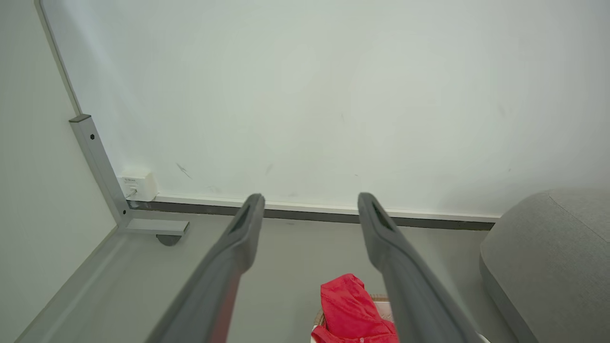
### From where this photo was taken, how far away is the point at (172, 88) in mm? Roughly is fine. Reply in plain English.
The depth of the point at (172, 88) is 606 millimetres.

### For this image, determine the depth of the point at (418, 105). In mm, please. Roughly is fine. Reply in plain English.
The point at (418, 105) sits 623 millimetres from the camera.

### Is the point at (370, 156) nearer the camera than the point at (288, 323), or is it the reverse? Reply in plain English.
Checking the point at (370, 156) against the point at (288, 323), the one with less depth is the point at (288, 323).

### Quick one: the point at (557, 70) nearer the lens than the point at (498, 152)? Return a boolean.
True

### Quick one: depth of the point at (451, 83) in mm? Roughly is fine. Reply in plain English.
The point at (451, 83) lies at roughly 591 millimetres from the camera.

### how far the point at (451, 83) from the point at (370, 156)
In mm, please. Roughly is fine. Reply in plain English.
The estimated distance from the point at (370, 156) to the point at (451, 83) is 278 millimetres.

